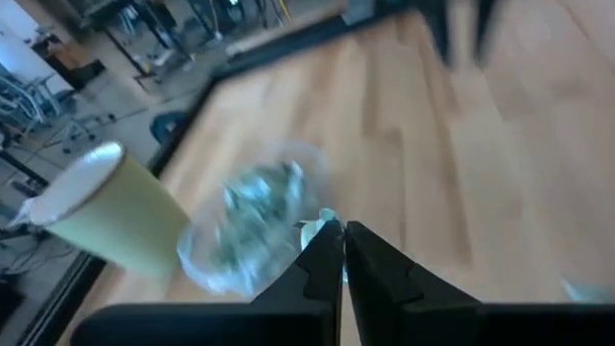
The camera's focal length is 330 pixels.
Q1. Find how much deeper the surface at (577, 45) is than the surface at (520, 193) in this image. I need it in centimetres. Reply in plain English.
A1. Along the optical axis, the surface at (577, 45) lies beyond the surface at (520, 193) by 7.5 centimeters.

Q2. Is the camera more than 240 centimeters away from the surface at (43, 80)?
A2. Yes

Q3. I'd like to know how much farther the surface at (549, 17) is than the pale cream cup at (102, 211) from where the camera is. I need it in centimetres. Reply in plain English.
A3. How much farther the surface at (549, 17) is than the pale cream cup at (102, 211) from the camera: 7.8 centimeters.

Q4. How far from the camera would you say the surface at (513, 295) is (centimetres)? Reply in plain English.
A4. The distance from the camera to the surface at (513, 295) is 18.8 centimeters.

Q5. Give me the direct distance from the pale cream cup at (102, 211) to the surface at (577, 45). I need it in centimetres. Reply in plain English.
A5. The distance of the pale cream cup at (102, 211) from the surface at (577, 45) is about 45.2 centimeters.

